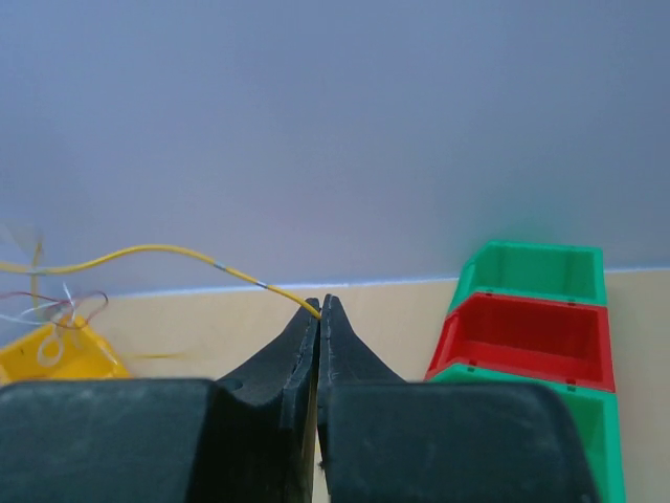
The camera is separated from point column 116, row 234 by 74.9 cm.
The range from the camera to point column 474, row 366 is 41.0 cm.
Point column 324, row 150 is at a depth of 59.1 cm.
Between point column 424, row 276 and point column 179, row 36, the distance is 49.5 cm.
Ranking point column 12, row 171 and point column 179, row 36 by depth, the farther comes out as point column 12, row 171.
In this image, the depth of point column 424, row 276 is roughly 68.1 cm.
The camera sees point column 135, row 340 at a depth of 68.1 cm.
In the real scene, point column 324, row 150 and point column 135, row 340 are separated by 43.8 cm, point to point.
